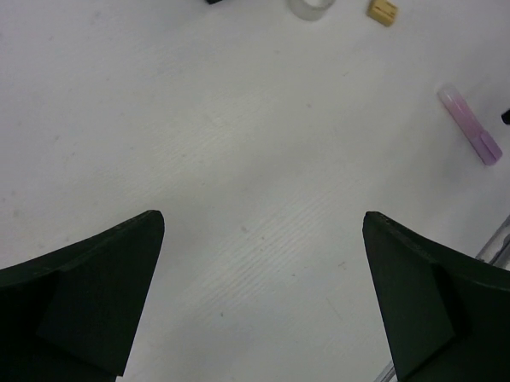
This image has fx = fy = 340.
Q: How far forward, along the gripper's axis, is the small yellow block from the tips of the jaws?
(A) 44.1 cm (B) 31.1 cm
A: B
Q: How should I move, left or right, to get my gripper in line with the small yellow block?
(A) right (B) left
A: A
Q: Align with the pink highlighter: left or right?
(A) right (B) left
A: A
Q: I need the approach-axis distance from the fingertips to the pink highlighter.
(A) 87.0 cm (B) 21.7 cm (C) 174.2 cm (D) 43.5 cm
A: B
